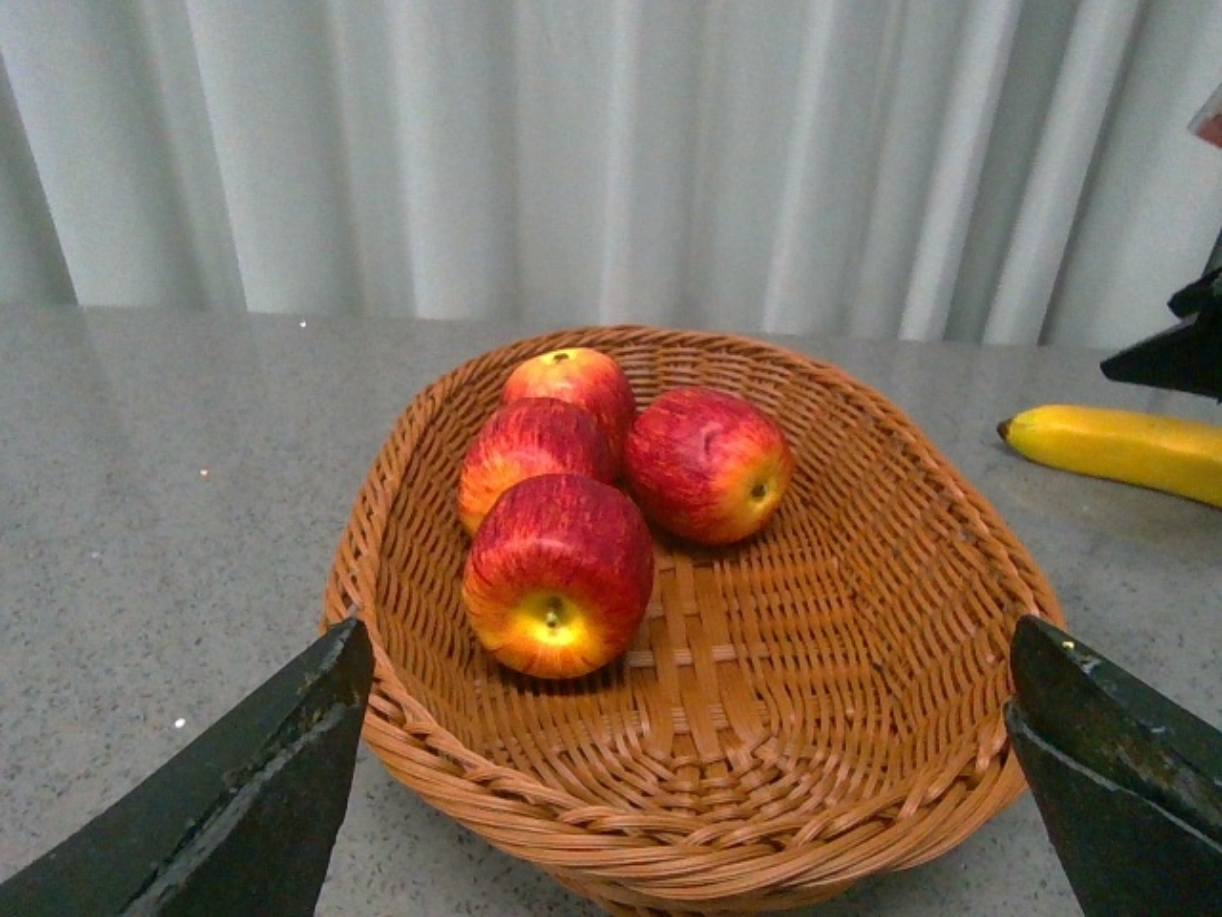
1. Would the apple at (558, 575) make it through a 3 cm-wide passage?
No
2. Measure the straight-line distance from the banana at (1127, 453) to the apple at (558, 575).
36.9 cm
